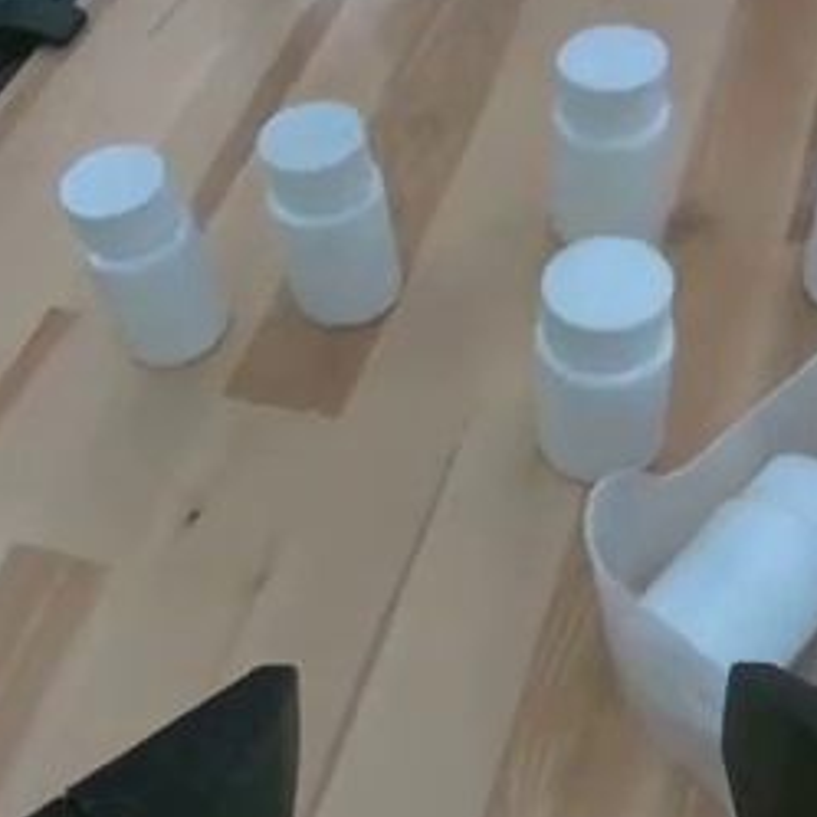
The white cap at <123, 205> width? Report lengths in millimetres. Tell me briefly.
The true width of the white cap at <123, 205> is 34 millimetres.
